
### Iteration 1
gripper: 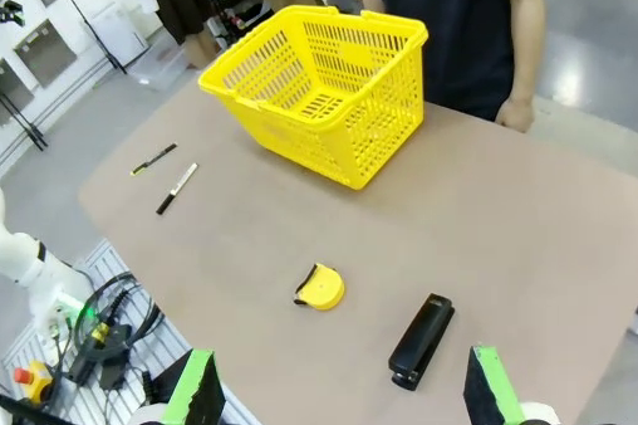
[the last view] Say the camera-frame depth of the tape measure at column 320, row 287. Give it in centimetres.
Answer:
62.3 centimetres.

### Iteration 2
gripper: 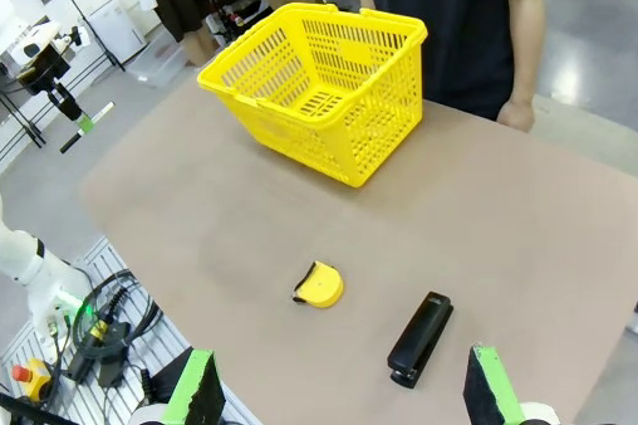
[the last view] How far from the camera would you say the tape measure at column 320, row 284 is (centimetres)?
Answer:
62.3 centimetres.

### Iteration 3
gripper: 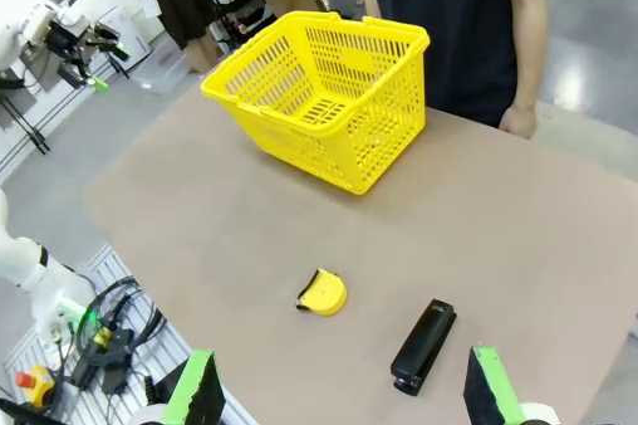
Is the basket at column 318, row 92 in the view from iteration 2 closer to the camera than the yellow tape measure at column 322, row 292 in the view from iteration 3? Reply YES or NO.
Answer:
NO.
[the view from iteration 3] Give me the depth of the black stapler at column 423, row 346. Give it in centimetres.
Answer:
51.3 centimetres.
